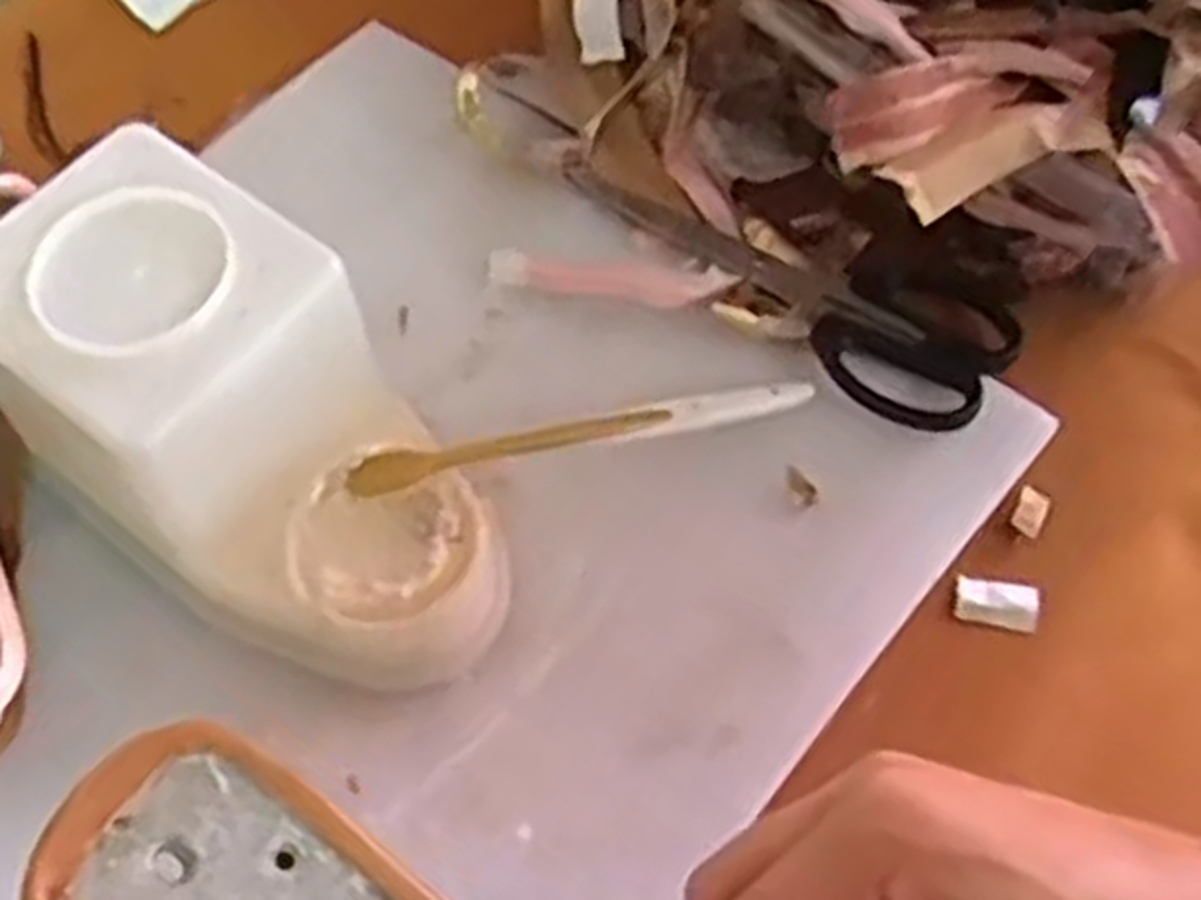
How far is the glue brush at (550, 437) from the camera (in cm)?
51.7
